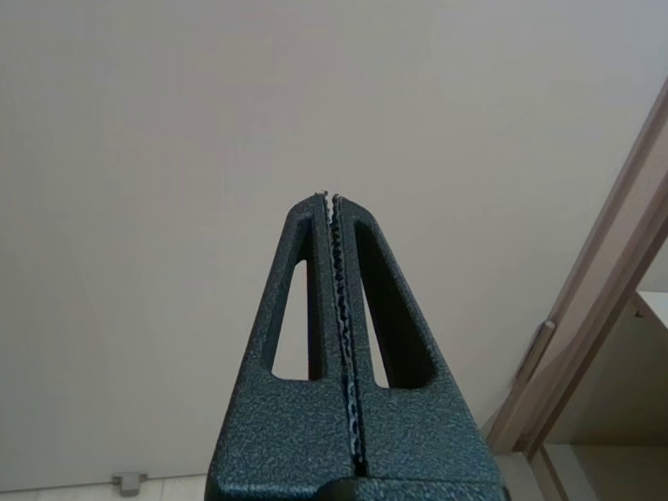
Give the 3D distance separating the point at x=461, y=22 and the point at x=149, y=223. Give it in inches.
Roughly 13.5 in.
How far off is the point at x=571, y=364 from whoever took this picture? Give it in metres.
Somewhere near 0.858 m.
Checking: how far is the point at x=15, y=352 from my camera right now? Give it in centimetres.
Estimated at 61.1 cm.
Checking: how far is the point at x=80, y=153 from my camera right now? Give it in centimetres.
Close to 47.6 cm.
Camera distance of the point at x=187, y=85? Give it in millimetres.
I'd say 460 mm.
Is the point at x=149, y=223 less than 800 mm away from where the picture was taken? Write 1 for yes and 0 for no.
1
